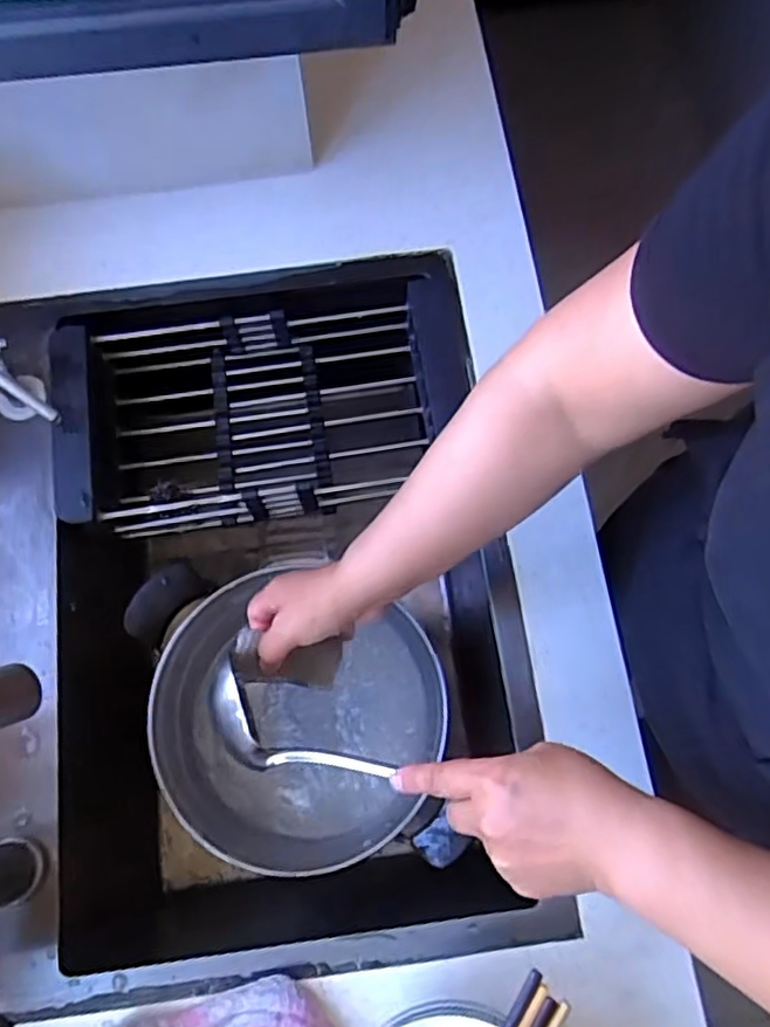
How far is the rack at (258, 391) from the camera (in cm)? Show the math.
Edge pixels: (53, 435), (469, 383)
Actual size ≈ 39.2 cm
Size in the image = √((469 − 53)² + (435 − 383)²) = 419 px
Focal length ≈ 720 px
Distance = focal length × actual size ÷ size in the image = 720 × 39.2 ÷ 419 = 67.4 cm
